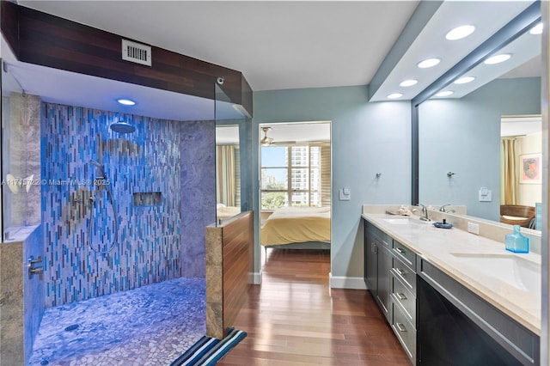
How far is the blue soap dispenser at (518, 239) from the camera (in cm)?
147.7
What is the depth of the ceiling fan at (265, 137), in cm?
507.6
